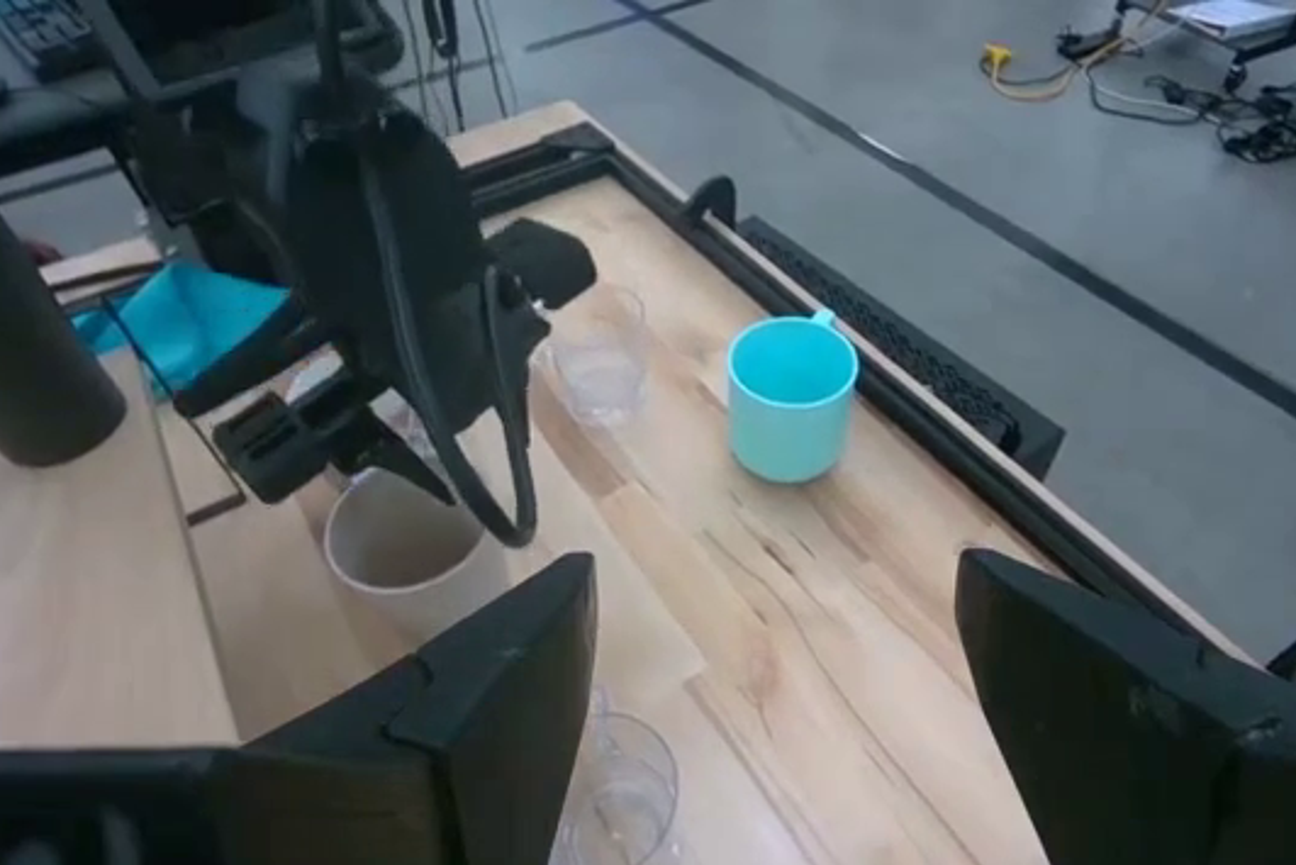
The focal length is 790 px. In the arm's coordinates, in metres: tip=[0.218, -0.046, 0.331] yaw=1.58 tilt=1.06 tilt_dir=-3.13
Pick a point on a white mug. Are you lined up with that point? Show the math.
White mug: pixel (415, 556)
Going straight down, the gripper lands: below the image
Error right in the image ≈ -0.172 m
Error up in the image ≈ 0.185 m
Image right, in the arm's axes = (cos(yaw), sin(yaw)) = (cos(1.58), sin(1.58)) = (-0.009, 1.000)
Image up, in the arm's axes = (-sin(yaw), cos(yaw)) = (-1.000, -0.009)
Move = error right × image right + error up × image up = -0.172 × (-0.009, 1.000) + 0.185 × (-1.000, -0.009) = (-0.183, -0.174) m
Goal = tip + move = (0.218, -0.046) + (-0.183, -0.174) = (0.035, -0.220) m
Length of the move = √((-0.183)² + (-0.174)²) = 0.253 m
Lined up (within 0.02 m)? 0.253 ≥ 0.02, so no
